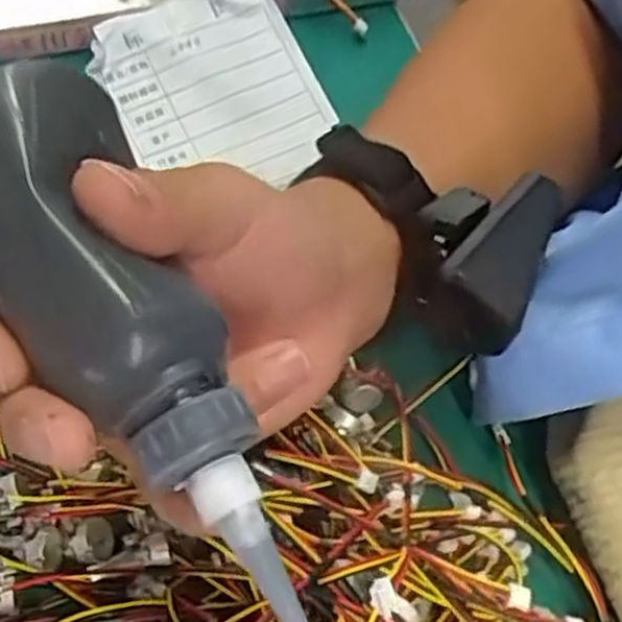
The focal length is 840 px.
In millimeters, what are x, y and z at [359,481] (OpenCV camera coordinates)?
(16, 60, 293)

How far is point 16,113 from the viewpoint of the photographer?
0.599 ft

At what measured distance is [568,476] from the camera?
1.078 ft

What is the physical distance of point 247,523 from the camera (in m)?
0.18

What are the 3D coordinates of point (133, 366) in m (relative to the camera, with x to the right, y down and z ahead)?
(-0.039, 0.012, 0.180)

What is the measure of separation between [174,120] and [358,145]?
140mm

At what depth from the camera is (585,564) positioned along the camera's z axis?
313mm

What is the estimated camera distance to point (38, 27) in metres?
0.42

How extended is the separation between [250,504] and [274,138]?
0.911 ft

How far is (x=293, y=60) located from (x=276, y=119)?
3.5 cm

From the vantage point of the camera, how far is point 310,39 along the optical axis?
0.47m

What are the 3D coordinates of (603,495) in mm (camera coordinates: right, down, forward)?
(103, 67, 315)

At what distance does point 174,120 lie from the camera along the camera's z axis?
41.9 centimetres

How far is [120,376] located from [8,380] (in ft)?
0.09

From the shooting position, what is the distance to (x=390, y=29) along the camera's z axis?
18.80 inches

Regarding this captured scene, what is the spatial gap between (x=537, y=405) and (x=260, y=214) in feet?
0.47

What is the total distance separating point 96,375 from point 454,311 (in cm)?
13.8

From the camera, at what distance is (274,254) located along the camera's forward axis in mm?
244
